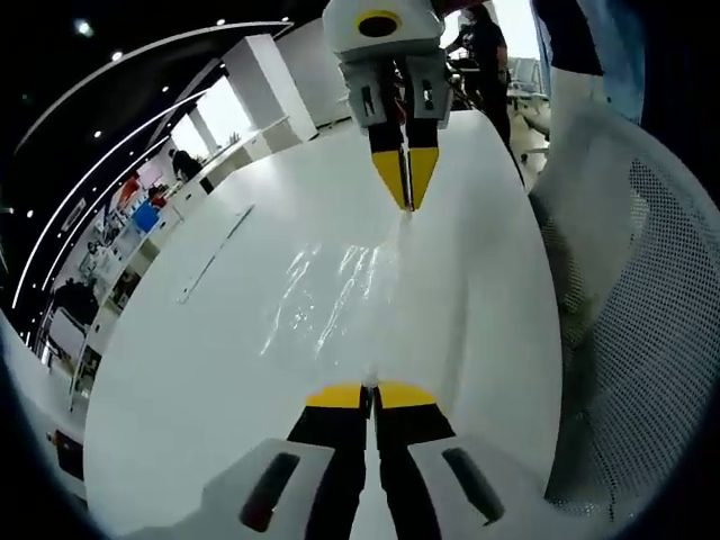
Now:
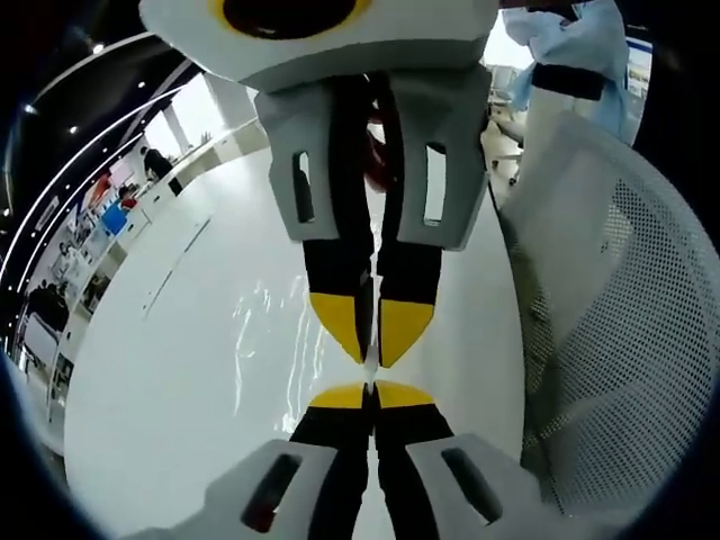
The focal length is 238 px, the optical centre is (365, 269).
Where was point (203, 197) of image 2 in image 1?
[241, 190]
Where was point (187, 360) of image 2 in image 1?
[234, 335]
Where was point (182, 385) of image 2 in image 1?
[228, 359]
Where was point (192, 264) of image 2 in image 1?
[237, 249]
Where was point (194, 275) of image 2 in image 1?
[239, 258]
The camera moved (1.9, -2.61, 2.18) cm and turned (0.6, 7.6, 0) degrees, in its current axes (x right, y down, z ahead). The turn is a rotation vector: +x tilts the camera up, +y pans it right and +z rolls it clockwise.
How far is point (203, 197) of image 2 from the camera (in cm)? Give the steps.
In image 1: (241, 190)
Lens distortion: too large to triangulate
Depth: about 62.5 cm
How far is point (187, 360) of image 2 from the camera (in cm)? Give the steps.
In image 1: (234, 335)
Lens distortion: too large to triangulate
Depth: about 22.2 cm
